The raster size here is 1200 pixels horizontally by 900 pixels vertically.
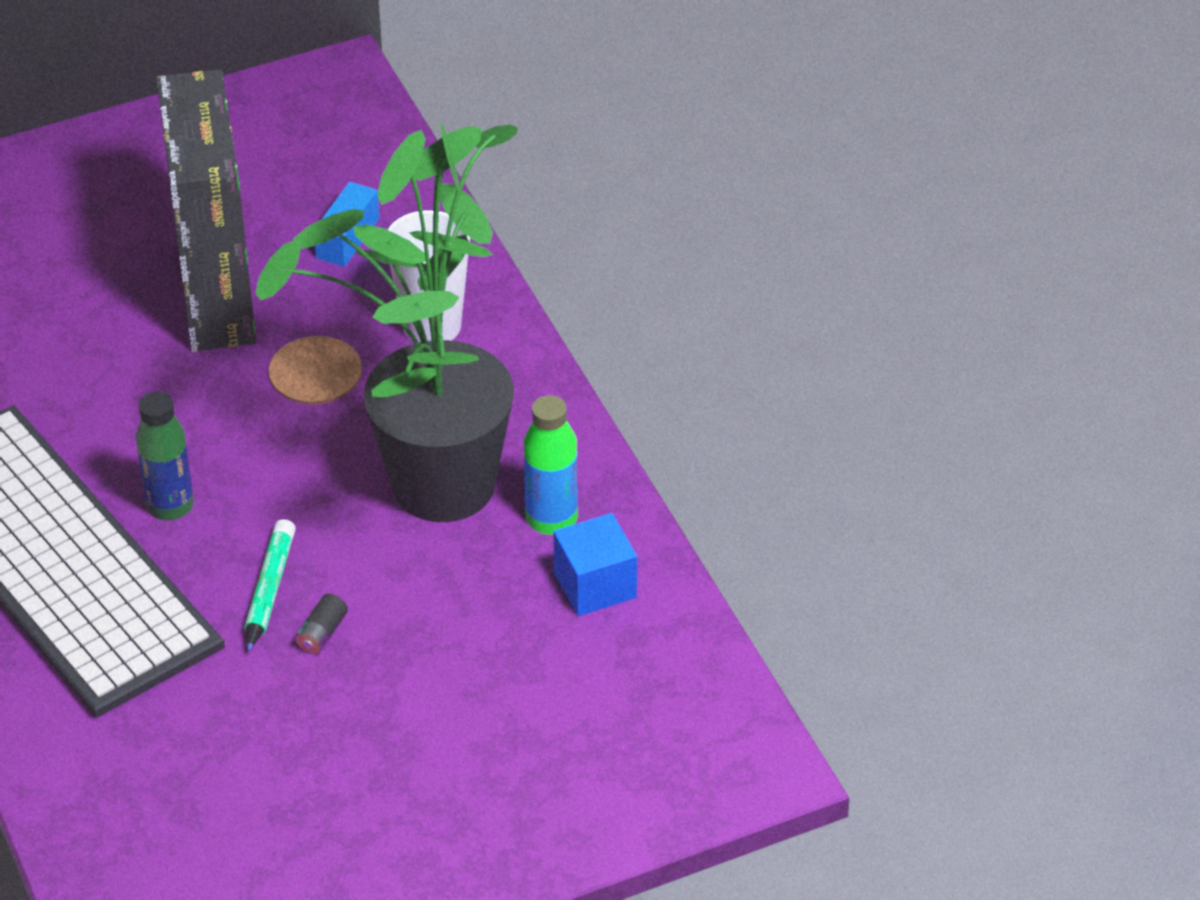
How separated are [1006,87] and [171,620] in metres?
1.844

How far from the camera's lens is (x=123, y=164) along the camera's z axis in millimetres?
3364

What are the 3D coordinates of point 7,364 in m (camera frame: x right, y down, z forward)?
(-0.556, -0.080, 3.170)

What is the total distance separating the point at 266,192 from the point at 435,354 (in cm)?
62.4

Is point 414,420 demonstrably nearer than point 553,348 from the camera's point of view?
Yes

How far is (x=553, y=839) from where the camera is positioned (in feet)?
9.135

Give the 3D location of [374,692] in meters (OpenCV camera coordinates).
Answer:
(-0.193, 0.208, 2.893)

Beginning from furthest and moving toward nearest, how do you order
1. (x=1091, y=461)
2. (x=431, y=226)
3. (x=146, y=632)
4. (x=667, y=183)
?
(x=667, y=183), (x=1091, y=461), (x=431, y=226), (x=146, y=632)

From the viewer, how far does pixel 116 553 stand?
2982 millimetres

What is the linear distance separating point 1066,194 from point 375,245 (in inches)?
66.17

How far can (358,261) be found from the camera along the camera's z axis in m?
3.265

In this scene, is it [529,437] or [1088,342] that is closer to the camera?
[529,437]

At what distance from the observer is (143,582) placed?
295.8 centimetres

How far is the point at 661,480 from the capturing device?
393.1 cm

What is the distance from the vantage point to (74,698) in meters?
2.890

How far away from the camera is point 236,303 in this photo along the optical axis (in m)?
3.145

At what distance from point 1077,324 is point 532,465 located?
4.338 ft
